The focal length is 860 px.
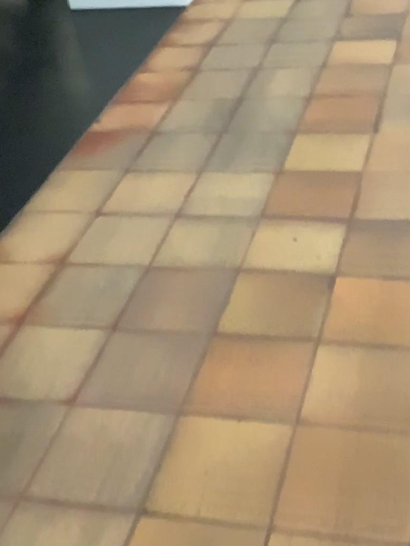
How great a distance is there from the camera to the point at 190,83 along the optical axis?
3193 millimetres

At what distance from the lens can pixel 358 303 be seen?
2010 millimetres

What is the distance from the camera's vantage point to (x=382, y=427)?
1705 mm

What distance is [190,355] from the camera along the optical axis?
1968mm

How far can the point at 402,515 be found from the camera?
1.53m

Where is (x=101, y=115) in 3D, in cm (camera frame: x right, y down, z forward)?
(-36, -56, 308)

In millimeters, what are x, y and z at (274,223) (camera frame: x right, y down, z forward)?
(189, -136, 2343)

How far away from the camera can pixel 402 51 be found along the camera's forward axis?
313 cm

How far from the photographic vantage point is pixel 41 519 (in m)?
1.67

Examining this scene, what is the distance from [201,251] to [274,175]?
41cm

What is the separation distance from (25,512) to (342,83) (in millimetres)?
1904

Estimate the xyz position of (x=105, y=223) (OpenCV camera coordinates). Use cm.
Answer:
(-28, -14, 248)

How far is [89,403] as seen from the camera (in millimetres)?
1896

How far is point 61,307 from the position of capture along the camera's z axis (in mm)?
2193
